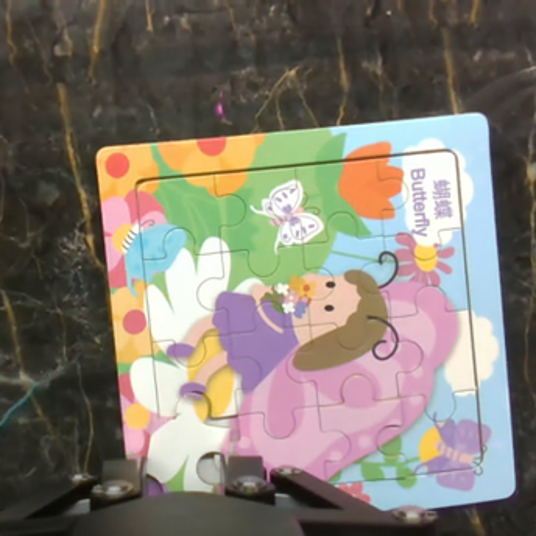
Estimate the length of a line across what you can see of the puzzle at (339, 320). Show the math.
Actual span ≈ 14.7 cm
Edge pixels: (116, 341), (501, 306)
Span in the image = √((501 - 116)² + (341 - 306)²) = 387 px
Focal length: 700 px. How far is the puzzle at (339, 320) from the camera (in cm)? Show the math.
Distance from the camera = focal length · actual span / span in the image = 700 · 14.7 / 387 = 26.6 cm
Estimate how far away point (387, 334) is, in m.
0.268
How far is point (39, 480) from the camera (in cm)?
26.4
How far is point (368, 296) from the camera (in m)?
0.267
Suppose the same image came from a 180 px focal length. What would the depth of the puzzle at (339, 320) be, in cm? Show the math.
Distance from the camera = focal length · actual span / span in the image = 180 · 14.7 / 387 = 6.8 cm
